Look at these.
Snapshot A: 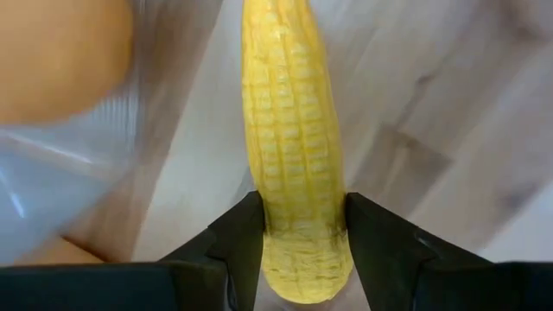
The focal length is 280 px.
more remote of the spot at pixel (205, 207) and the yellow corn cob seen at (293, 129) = spot at pixel (205, 207)
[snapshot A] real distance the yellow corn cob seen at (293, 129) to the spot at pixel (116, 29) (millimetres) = 86
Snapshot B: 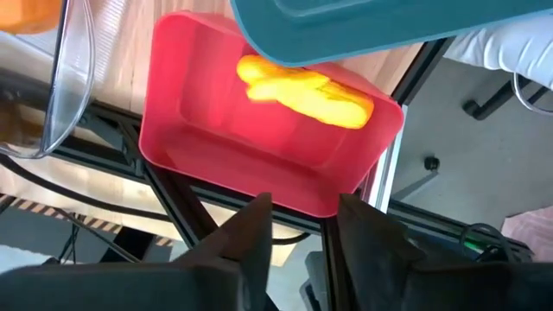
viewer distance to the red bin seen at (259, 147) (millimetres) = 314
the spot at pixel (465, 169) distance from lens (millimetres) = 1370
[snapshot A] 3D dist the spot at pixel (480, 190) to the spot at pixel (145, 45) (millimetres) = 184
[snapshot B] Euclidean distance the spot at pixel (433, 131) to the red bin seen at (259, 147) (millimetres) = 1167
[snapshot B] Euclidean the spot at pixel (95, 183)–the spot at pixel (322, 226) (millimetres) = 290
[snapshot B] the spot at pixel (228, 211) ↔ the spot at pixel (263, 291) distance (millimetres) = 239
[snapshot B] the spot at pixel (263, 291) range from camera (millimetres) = 84
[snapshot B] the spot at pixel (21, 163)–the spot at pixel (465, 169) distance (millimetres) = 1609
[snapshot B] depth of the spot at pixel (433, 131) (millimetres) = 1236
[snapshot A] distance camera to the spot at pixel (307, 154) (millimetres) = 95
